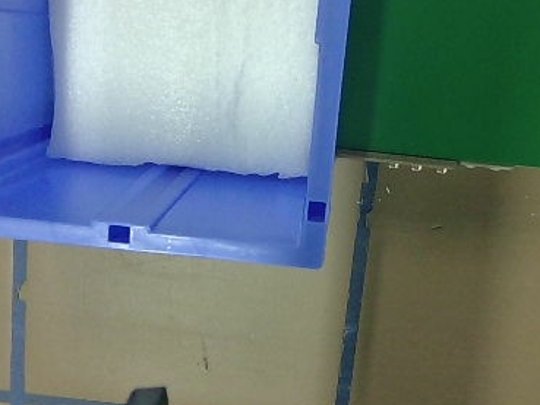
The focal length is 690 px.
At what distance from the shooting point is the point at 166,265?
1.633 feet

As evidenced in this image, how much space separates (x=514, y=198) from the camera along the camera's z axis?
0.46m

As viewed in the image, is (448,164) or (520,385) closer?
(448,164)

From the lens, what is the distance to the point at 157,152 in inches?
17.55

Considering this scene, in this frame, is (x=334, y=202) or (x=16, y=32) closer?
(x=16, y=32)

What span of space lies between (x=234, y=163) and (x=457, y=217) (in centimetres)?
15.7

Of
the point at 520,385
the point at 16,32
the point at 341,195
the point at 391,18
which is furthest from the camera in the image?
the point at 520,385

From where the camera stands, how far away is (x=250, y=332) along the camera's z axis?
507mm

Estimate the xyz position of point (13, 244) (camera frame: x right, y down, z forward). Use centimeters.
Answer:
(-18.1, 3.0, 50.6)

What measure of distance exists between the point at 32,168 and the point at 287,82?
0.543 ft

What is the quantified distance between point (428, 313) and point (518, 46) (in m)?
0.20

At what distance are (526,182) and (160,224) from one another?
25.0cm

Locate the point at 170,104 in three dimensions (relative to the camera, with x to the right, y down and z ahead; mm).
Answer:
(-63, -62, 437)

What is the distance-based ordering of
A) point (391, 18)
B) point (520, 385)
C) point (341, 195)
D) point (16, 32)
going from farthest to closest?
point (520, 385)
point (341, 195)
point (16, 32)
point (391, 18)

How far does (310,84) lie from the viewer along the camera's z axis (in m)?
0.42

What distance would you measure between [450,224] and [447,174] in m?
0.04

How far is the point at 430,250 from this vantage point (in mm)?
475

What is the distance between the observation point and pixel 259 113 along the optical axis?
432mm

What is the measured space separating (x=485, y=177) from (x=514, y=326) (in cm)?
11.5

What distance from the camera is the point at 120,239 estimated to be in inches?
13.71

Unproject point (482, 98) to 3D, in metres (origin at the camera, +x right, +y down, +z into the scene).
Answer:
(0.123, -0.060, 0.385)

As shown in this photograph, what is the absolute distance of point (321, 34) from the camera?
1.036 feet

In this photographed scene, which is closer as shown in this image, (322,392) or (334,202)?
(334,202)
